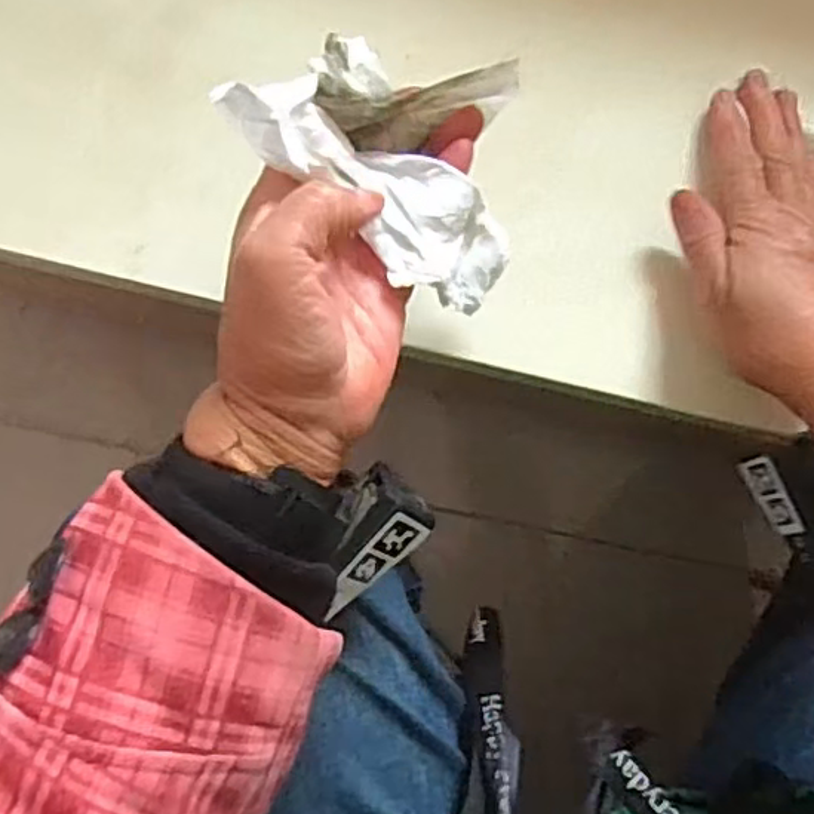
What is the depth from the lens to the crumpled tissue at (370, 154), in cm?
32.4
